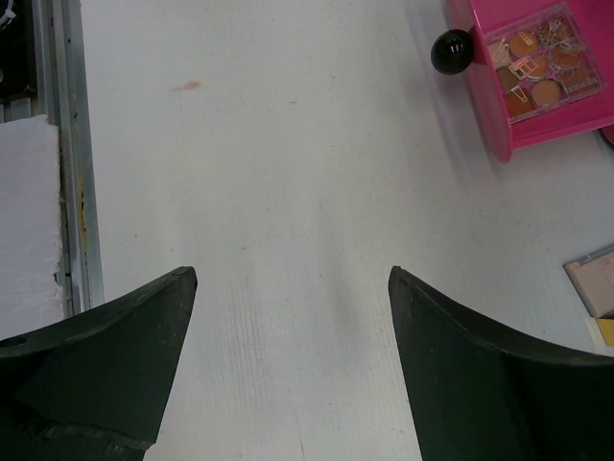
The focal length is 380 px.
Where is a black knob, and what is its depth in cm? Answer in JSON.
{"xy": [453, 48], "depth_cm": 26.3}
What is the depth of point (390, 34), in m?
0.356
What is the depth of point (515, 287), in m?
0.307
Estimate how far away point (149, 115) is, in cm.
36.6
